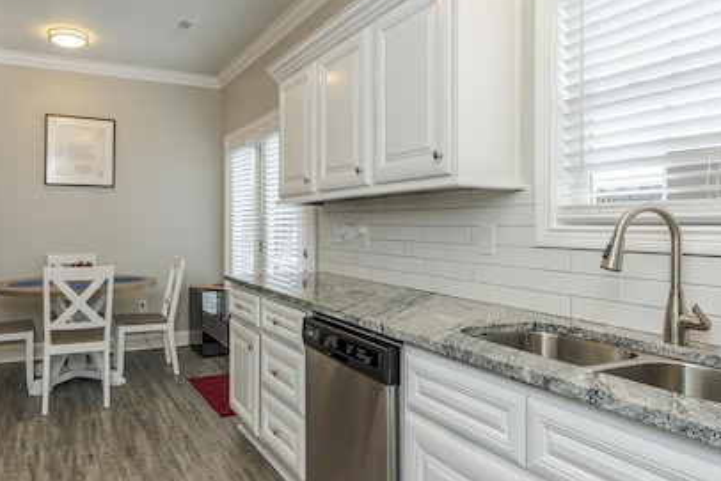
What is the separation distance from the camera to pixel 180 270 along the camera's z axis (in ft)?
13.5

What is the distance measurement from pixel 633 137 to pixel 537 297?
609 mm

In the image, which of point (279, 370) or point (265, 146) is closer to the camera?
point (279, 370)

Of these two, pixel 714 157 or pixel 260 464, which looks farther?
pixel 260 464

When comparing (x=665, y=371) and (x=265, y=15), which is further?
(x=265, y=15)

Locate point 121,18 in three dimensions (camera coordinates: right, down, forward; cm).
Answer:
(-172, -159, 365)

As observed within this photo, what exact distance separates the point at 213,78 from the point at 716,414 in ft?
16.6

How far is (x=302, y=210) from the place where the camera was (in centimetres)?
374

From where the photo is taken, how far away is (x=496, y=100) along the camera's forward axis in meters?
1.98

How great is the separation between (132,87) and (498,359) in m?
4.66

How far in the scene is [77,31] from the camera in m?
3.77

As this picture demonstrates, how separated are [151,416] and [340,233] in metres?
1.64

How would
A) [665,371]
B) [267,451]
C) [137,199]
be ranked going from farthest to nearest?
1. [137,199]
2. [267,451]
3. [665,371]

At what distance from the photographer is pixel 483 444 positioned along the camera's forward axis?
4.57ft

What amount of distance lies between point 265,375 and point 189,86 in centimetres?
358

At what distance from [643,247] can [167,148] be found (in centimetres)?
443

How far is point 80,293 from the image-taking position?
132 inches

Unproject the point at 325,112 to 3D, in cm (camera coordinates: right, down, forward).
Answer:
(-18, -63, 263)

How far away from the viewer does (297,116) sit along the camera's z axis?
2903 mm

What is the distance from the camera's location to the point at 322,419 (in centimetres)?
204

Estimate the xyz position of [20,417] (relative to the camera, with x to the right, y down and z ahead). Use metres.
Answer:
(-2.11, 1.10, 3.16)

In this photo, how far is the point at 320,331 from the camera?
6.68 feet

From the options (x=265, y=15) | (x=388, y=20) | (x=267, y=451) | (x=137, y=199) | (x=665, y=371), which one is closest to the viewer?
(x=665, y=371)
